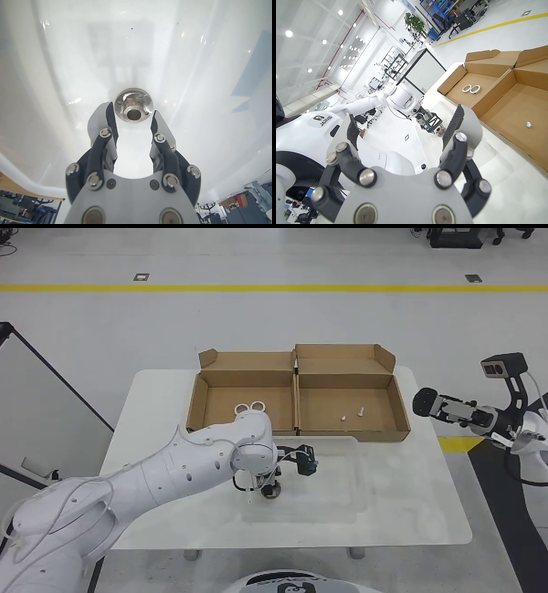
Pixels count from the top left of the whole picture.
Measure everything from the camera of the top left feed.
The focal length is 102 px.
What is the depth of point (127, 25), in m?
0.097
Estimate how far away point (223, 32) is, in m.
0.100
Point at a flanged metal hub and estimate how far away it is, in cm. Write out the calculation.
Location: (134, 105)
Edge pixels: (133, 88), (133, 123)
Apparent size = 123 - 88 = 35 px
Physical size ≈ 4.7 cm
Depth = focal length · physical size / apparent size = 102 · 4.7 / 35 = 13.7 cm
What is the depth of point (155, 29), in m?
0.100
